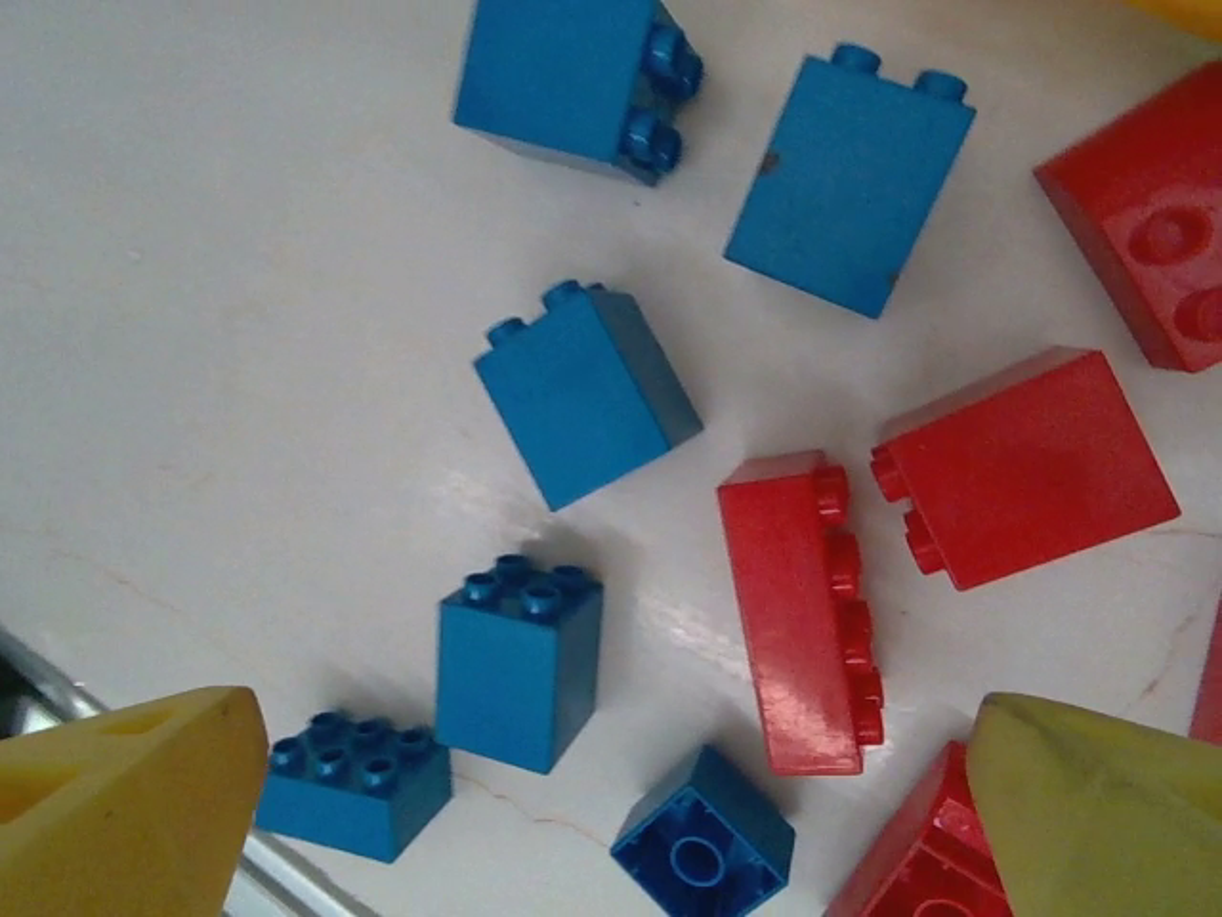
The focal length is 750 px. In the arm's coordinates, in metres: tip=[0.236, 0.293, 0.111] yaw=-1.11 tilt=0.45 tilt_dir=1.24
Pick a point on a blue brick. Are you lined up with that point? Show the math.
Blue brick: at (863, 148)
Where the gripper would land: (719, 576)
Offset right in the picture ≈ 0.025 m
Offset up in the picture ≈ 0.082 m
Picture right, in the arm's axes = (cos(yaw), sin(yaw)) = (cos(-1.11), sin(-1.11)) = (0.445, -0.896)
Picture up, in the arm's axes = (-sin(yaw), cos(yaw)) = (0.896, 0.445)
Move = offset right × picture right + offset up × picture up = 0.025 × (0.445, -0.896) + 0.082 × (0.896, 0.445) = (0.085, 0.014) m
Goal = tip + move = (0.236, 0.293) + (0.085, 0.014) = (0.321, 0.307) m
Length of the move = √(0.085² + 0.014²) = 0.086 m
Lined up (within 0.02 m)? 0.086 ≥ 0.02, so no
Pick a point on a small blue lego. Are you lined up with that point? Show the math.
Small blue lego: at (579, 85)
Where the gripper would land: (719, 576)
Offset right in the picture ≈ -0.029 m
Offset up in the picture ≈ 0.098 m
Picture right, in the arm's axes = (cos(yaw), sin(yaw)) = (cos(-1.11), sin(-1.11)) = (0.445, -0.896)
Picture up, in the arm's axes = (-sin(yaw), cos(yaw)) = (0.896, 0.445)
Move = offset right × picture right + offset up × picture up = -0.029 × (0.445, -0.896) + 0.098 × (0.896, 0.445) = (0.075, 0.070) m
Goal = tip + move = (0.236, 0.293) + (0.075, 0.070) = (0.311, 0.363) m
Length of the move = √(0.075² + 0.070²) = 0.103 m
Lined up (within 0.02 m)? 0.103 ≥ 0.02, so no
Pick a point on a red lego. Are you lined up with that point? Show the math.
Red lego: at (795, 564)
Where the gripper would land: (719, 576)
Offset right in the picture ≈ 0.016 m
Offset up in the picture ≈ 0.005 m
Picture right, in the arm's axes = (cos(yaw), sin(yaw)) = (cos(-1.11), sin(-1.11)) = (0.445, -0.896)
Picture up, in the arm's axes = (-sin(yaw), cos(yaw)) = (0.896, 0.445)
Move = offset right × picture right + offset up × picture up = 0.016 × (0.445, -0.896) + 0.005 × (0.896, 0.445) = (0.012, -0.012) m
Goal = tip + move = (0.236, 0.293) + (0.012, -0.012) = (0.248, 0.281) m
Length of the move = √(0.012² + (-0.012)²) = 0.017 m
Lined up (within 0.02 m)? 0.017 < 0.02, so yes
